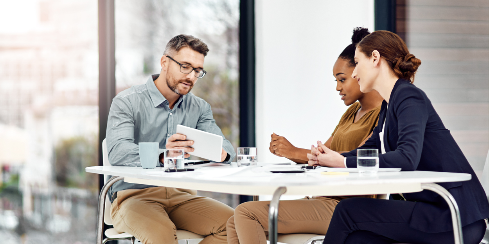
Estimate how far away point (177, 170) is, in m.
4.549
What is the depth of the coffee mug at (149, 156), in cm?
472.3
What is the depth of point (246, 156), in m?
4.867
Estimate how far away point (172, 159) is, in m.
4.602
